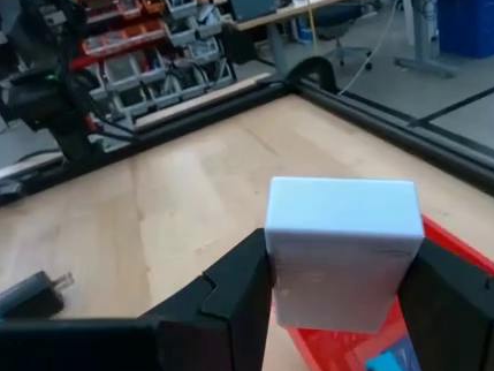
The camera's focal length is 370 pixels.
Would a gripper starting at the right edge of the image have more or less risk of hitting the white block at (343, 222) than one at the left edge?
more

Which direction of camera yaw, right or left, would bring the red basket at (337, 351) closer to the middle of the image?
right

